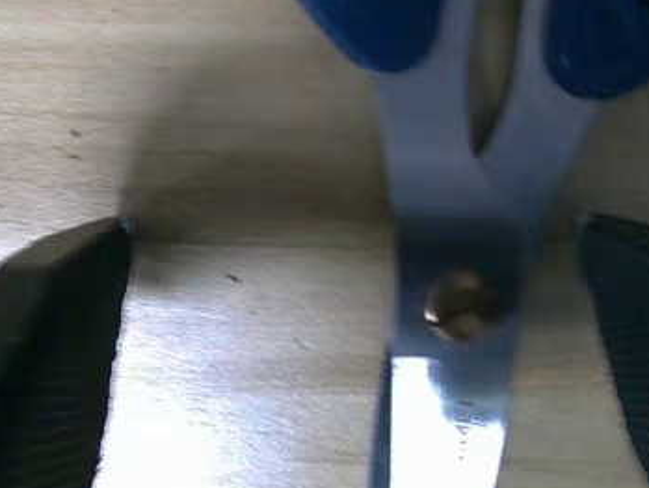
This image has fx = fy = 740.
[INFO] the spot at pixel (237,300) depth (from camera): 0.11 metres
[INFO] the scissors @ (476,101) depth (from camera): 0.10 metres
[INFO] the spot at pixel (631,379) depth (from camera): 0.09 metres
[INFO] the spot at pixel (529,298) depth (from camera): 0.11 metres
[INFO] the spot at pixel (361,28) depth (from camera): 0.09 metres
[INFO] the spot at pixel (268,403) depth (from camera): 0.11 metres
